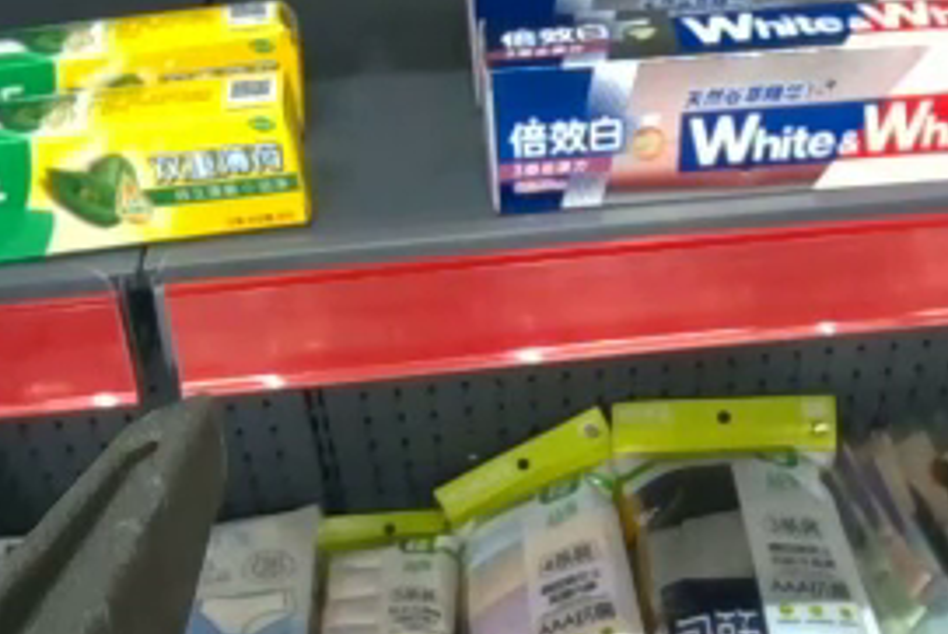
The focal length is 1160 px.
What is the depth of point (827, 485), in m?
0.77
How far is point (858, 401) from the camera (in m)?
0.84
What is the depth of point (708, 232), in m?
0.40
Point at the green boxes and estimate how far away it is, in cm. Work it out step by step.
Pixel: (36, 166)
Endpoints: (7, 107), (24, 256)
Span in the image = √((24 − 7)² + (256 − 107)²) = 150 px
Physical span ≈ 5.0 cm
Depth = focal length × physical span ÷ span in the image = 1160 × 5.0 ÷ 150 = 38.7 cm
